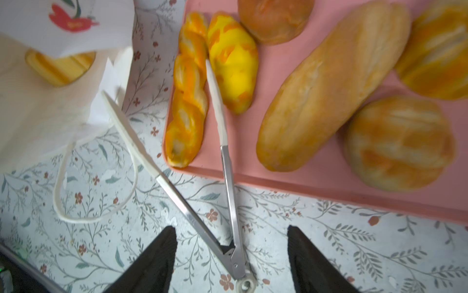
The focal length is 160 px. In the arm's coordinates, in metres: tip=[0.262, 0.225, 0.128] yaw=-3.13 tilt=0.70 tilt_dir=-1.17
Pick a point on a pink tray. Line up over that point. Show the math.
Pink tray: at (325, 179)
Where the gripper would land: (258, 203)
Offset right in the picture ≈ 0.075 m
Offset up in the picture ≈ 0.026 m
Picture right, in the arm's axes = (cos(yaw), sin(yaw)) = (cos(-3.13), sin(-3.13)) = (-1.000, -0.012)
Picture up, in the arm's axes = (-sin(yaw), cos(yaw)) = (0.012, -1.000)
Move = offset right · picture right + offset up · picture up = 0.075 · (-1.000, -0.012) + 0.026 · (0.012, -1.000) = (-0.075, -0.027) m
Target = tip + move = (0.262, 0.225) + (-0.075, -0.027) = (0.187, 0.198) m
Length of the move = √((-0.075)² + (-0.027)²) = 0.080 m
Already lined up (within 0.02 m)? 0.080 ≥ 0.02, so no
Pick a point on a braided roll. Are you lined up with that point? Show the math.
Braided roll: at (184, 132)
Where the gripper would land: (258, 203)
Offset right in the picture ≈ -0.086 m
Offset up in the picture ≈ 0.080 m
Picture right, in the arm's axes = (cos(yaw), sin(yaw)) = (cos(-3.13), sin(-3.13)) = (-1.000, -0.012)
Picture up, in the arm's axes = (-sin(yaw), cos(yaw)) = (0.012, -1.000)
Move = offset right · picture right + offset up · picture up = -0.086 · (-1.000, -0.012) + 0.080 · (0.012, -1.000) = (0.087, -0.079) m
Target = tip + move = (0.262, 0.225) + (0.087, -0.079) = (0.349, 0.146) m
Length of the move = √(0.087² + (-0.079)²) = 0.118 m
Lined up (within 0.02 m)? 0.118 ≥ 0.02, so no
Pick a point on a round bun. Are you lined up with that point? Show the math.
Round bun: at (398, 136)
Where the gripper would land: (258, 203)
Offset right in the picture ≈ 0.121 m
Offset up in the picture ≈ 0.060 m
Picture right, in the arm's axes = (cos(yaw), sin(yaw)) = (cos(-3.13), sin(-3.13)) = (-1.000, -0.012)
Picture up, in the arm's axes = (-sin(yaw), cos(yaw)) = (0.012, -1.000)
Move = offset right · picture right + offset up · picture up = 0.121 · (-1.000, -0.012) + 0.060 · (0.012, -1.000) = (-0.120, -0.061) m
Target = tip + move = (0.262, 0.225) + (-0.120, -0.061) = (0.142, 0.164) m
Length of the move = √((-0.120)² + (-0.061)²) = 0.135 m
Lined up (within 0.02 m)? 0.135 ≥ 0.02, so no
